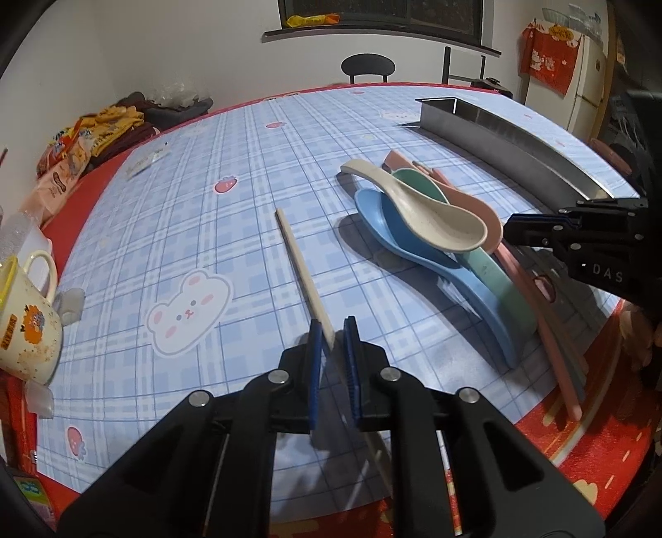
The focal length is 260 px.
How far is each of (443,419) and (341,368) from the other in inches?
2.58

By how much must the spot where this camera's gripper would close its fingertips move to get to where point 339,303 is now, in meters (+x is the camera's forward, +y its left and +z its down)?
(0.014, -0.005, -0.013)

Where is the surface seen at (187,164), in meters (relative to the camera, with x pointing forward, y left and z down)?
(0.283, 0.193, -0.136)

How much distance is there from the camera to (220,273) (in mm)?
163

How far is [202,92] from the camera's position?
0.735 meters

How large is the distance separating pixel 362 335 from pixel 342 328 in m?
0.011

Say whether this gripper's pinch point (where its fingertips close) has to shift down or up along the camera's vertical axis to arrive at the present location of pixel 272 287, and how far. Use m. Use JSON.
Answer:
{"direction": "up", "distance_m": 0.021}

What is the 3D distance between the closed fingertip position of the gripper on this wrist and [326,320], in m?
0.009

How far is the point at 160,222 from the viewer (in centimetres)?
20.8

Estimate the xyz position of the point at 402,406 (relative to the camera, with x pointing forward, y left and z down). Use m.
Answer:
(0.061, -0.020, 0.039)

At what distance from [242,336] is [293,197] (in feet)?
0.409

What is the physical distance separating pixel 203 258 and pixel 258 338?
8.2cm

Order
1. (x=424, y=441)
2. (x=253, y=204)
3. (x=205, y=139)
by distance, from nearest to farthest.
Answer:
(x=424, y=441), (x=253, y=204), (x=205, y=139)

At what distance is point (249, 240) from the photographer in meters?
0.180

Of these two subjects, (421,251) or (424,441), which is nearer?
(424,441)

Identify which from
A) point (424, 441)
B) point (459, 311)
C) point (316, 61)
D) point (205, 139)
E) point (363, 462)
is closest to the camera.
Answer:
point (424, 441)

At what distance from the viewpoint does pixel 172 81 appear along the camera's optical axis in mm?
773

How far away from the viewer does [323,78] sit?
104.6 centimetres

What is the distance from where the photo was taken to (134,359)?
0.402 ft

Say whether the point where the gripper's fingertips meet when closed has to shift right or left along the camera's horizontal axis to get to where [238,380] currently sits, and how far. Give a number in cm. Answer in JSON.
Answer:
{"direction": "left", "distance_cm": 4.8}

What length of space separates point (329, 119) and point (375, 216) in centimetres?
24.5

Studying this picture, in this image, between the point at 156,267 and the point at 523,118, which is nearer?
the point at 156,267

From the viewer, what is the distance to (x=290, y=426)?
6.2 centimetres

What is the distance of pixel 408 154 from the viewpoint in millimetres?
249

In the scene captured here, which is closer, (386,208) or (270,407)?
(270,407)

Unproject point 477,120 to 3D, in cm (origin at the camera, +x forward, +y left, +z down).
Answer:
(28.8, -21.7, -21.5)

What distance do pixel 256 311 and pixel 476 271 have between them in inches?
5.11
